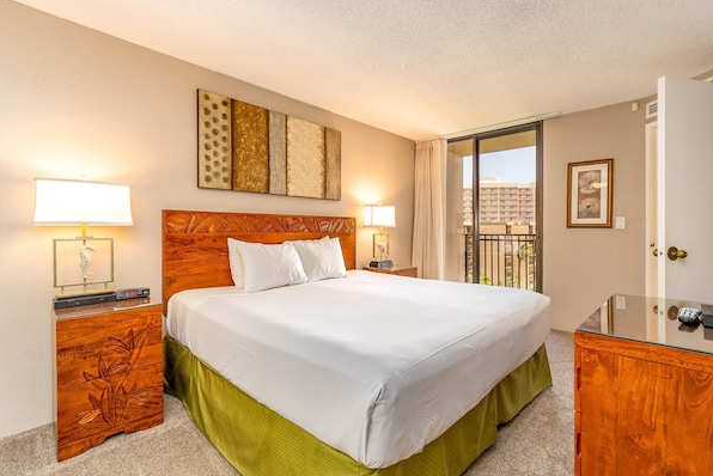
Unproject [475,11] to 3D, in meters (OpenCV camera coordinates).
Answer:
(0.71, -1.36, 1.99)

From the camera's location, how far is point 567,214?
3.73m

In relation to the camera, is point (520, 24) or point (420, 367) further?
point (520, 24)

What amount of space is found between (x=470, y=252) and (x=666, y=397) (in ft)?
12.6

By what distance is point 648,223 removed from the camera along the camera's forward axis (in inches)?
127

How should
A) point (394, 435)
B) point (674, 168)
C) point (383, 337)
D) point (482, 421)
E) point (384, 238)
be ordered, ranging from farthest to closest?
point (384, 238) → point (674, 168) → point (482, 421) → point (383, 337) → point (394, 435)

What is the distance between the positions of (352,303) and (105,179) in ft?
6.20

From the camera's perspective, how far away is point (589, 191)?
3.58 meters

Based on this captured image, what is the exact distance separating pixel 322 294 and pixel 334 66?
1816 millimetres

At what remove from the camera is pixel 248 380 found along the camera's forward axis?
5.14 ft

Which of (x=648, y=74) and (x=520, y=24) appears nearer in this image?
(x=520, y=24)

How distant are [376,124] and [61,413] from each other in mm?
3838

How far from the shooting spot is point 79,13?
2107 millimetres

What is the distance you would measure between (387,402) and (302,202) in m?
2.71

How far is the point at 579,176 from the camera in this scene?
11.9ft

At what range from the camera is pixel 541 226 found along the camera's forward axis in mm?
3958

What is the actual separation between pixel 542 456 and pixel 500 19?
2.50 metres

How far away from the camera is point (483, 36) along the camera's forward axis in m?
2.24

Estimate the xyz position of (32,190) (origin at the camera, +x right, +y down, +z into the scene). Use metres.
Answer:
(-1.97, -0.29, 2.08)

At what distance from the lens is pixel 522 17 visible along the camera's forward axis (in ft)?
6.68

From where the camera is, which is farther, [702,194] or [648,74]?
[648,74]

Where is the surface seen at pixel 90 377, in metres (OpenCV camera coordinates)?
(-1.42, 0.75, 1.83)

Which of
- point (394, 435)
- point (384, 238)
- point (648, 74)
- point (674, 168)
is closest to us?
point (394, 435)
